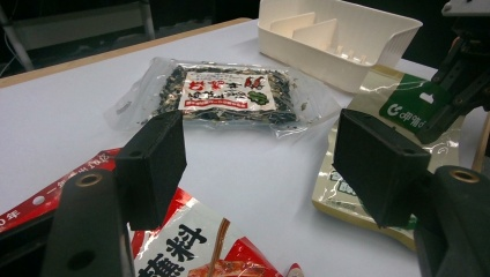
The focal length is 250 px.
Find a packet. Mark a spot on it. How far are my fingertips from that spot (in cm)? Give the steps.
Where the fingertips would meet: at (256, 127), depth ≈ 10.8 cm
Packet: at (230, 95), depth ≈ 32.6 cm
Forward = object depth − fingertip depth = 32.6 − 10.8 = 21.8 cm
Right of the fingertips ≈ -2.3 cm
Down from the fingertips ≈ -5.2 cm
Straight-line distance = √(forward² + right² + down²) = √(21.8² + (-2.3)² + (-5.2)²) = 22.5 cm
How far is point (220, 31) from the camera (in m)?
0.559
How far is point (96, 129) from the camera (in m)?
0.285
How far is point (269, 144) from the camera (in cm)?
28.6
